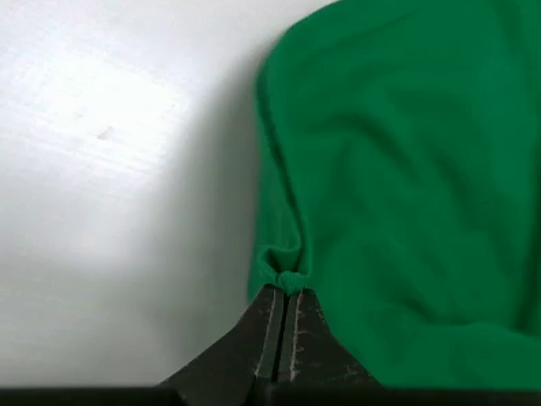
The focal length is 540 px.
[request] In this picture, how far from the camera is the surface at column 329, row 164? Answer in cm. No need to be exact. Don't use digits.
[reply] twenty-five centimetres
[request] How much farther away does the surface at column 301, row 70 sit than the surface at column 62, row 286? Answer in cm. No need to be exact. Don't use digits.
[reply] five centimetres
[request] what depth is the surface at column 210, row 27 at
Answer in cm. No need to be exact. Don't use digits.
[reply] twenty-four centimetres
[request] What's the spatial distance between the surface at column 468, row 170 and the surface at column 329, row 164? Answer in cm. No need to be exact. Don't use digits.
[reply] nine centimetres
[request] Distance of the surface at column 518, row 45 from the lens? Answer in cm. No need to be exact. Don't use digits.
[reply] thirty-one centimetres
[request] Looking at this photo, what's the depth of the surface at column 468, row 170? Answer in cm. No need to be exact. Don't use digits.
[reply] twenty-nine centimetres
